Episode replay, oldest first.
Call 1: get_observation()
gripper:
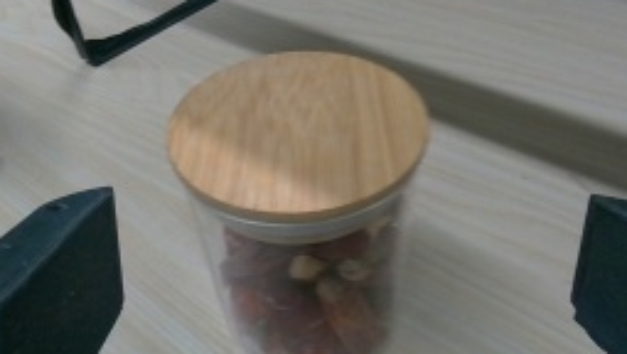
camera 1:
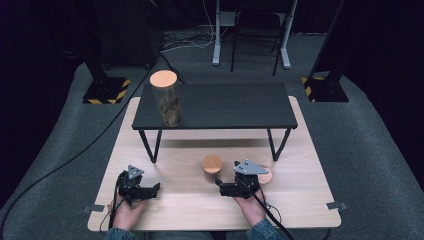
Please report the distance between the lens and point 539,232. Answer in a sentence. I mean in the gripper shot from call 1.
Relative to the camera, point 539,232 sits at a depth of 8.6 inches.

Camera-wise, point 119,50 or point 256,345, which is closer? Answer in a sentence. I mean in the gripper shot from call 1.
Looking at point 119,50 and point 256,345, what sits nearer the lens is point 256,345.

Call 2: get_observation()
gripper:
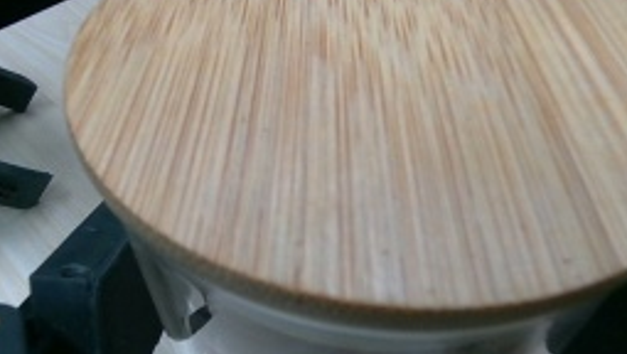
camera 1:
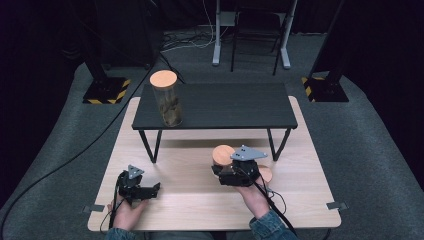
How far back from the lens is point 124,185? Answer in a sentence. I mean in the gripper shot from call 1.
From the lens, point 124,185 is about 9.9 inches away.

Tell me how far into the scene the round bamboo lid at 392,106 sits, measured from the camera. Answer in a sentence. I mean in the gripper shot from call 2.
The round bamboo lid at 392,106 sits 2.5 inches from the camera.

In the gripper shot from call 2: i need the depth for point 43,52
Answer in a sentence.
Point 43,52 lies at roughly 16.0 inches from the camera.

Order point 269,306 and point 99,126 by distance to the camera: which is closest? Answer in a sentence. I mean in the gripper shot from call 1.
Out of point 269,306 and point 99,126, closest to the camera is point 269,306.

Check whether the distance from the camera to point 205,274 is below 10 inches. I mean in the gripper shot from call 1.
yes

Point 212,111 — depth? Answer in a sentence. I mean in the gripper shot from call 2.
By my estimate, point 212,111 is 2.4 inches from the camera.

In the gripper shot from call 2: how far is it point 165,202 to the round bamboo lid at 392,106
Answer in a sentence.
The distance from point 165,202 to the round bamboo lid at 392,106 is 1.1 inches.

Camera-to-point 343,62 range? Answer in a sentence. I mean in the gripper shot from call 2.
Relative to the camera, point 343,62 sits at a depth of 2.7 inches.

